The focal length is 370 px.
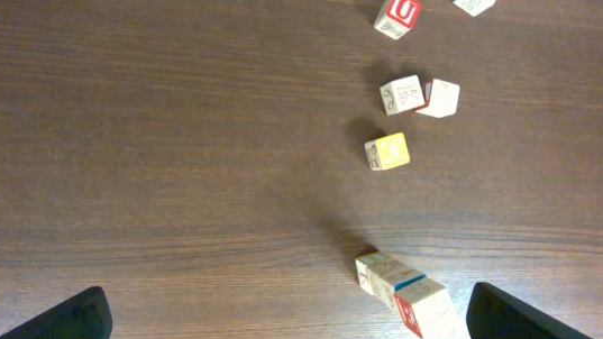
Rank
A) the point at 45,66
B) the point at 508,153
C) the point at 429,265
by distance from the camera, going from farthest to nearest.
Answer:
the point at 508,153 → the point at 429,265 → the point at 45,66

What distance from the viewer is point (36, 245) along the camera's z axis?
31.7 cm

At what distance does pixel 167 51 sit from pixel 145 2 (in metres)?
0.051

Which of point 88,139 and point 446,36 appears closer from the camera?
point 88,139

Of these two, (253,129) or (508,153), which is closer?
(253,129)

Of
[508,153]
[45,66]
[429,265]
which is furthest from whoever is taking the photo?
[508,153]

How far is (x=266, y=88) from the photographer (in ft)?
1.205

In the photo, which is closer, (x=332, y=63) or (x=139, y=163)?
(x=139, y=163)

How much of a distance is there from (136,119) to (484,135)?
373 mm

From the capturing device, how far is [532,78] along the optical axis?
0.437 metres

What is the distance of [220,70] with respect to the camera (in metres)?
0.358

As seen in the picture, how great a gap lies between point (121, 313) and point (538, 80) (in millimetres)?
520

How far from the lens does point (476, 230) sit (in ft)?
1.350

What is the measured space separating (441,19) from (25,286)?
19.59 inches

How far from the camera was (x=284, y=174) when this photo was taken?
1.205 feet

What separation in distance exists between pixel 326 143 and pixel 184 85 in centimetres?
15.1

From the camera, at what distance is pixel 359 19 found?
392mm

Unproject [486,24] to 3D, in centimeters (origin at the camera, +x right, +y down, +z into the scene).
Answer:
(21.4, -16.8, 42.6)

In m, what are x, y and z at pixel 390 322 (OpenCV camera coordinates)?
(0.094, 0.163, 0.386)

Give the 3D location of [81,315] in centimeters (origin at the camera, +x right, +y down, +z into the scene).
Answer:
(-5.0, 3.4, 8.1)

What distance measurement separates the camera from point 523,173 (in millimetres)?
428

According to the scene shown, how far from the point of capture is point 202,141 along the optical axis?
1.154 feet

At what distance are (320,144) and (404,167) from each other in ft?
0.317
